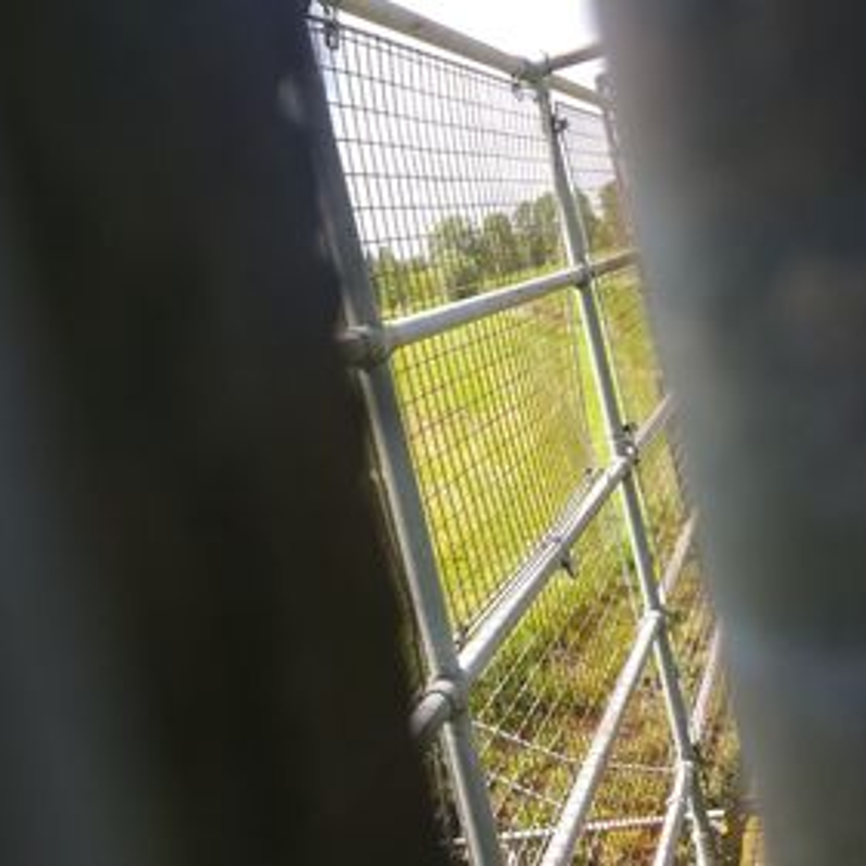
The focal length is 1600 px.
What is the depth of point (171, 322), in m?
1.517
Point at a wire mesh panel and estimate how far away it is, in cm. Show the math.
Pixel: (451, 251)
Opposite edges: (414, 47), (494, 596)
Size in pixels = sqrt((494 - 414)^2 + (596 - 47)^2) = 555 px
Real size ≈ 131.3 cm
Distance = focal length * real size / size in pixels = 1600 * 131.3 / 555 = 378.5 cm
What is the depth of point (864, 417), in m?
1.436
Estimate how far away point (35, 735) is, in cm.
151.0
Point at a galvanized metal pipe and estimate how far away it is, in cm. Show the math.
Pixel: (402, 488)
Opposite edges: (315, 75), (488, 864)
Size in pixels = sqrt((488 - 315)^2 + (864 - 75)^2) = 808 px
Real size ≈ 154.4 cm
Distance = focal length * real size / size in pixels = 1600 * 154.4 / 808 = 305.7 cm
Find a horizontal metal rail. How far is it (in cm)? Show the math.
Pixel: (528, 587)
Opposite edges: (414, 738), (670, 399)
Size in pixels = sqrt((670 - 414)^2 + (738 - 399)^2) = 425 px
Real size ≈ 92.3 cm
Distance = focal length * real size / size in pixels = 1600 * 92.3 / 425 = 347.5 cm
